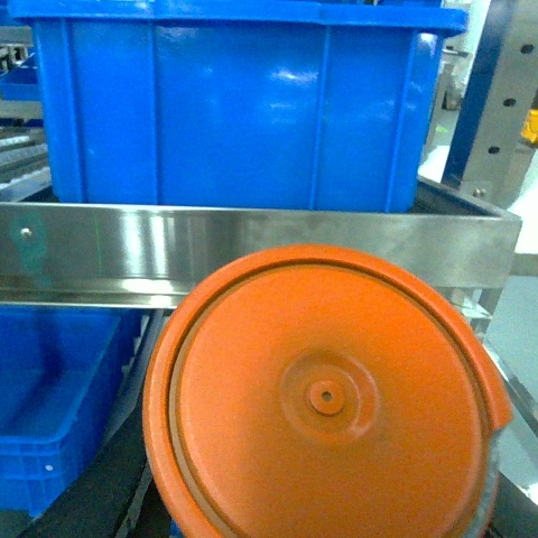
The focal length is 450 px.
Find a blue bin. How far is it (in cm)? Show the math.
Location: (225, 103)
Edges: (44, 105), (429, 105)
Size in the image = 429 - 44 = 385 px
Real size ≈ 31.3 cm
Distance = focal length · real size / size in the image = 450 · 31.3 / 385 = 36.6 cm
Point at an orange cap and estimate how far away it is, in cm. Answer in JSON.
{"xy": [325, 400], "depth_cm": 6.4}
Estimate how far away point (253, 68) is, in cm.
34.8
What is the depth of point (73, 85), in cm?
35.4
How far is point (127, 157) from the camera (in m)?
0.378
